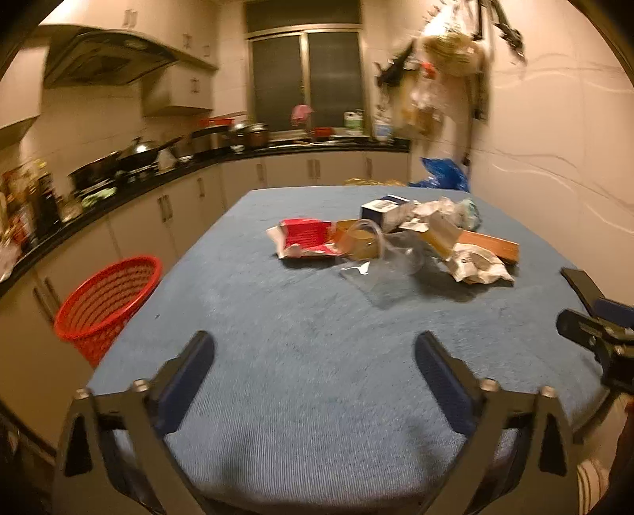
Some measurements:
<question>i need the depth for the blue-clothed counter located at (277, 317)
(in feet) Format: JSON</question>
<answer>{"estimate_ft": 0.7}</answer>
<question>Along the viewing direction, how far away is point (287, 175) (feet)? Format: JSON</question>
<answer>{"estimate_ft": 5.5}</answer>
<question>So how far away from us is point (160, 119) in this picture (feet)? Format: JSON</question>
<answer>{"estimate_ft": 4.8}</answer>
